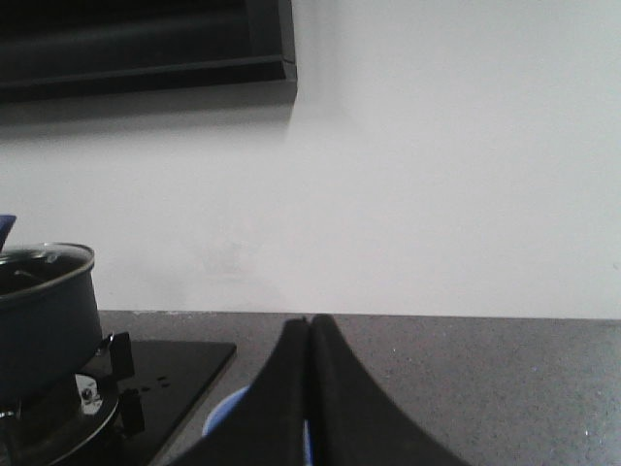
Depth to the spot at pixel (x=278, y=435), please. Tell me briefly.
6.3cm.
Find the distance between the spot at pixel (x=326, y=342) and the spot at pixel (x=380, y=115). Answer in a sentence.
That's roughly 49.4cm.
Is the spot at pixel (x=351, y=297) nearer to the point the photo was taken from than the spot at pixel (x=326, y=342)? Return a boolean.
False
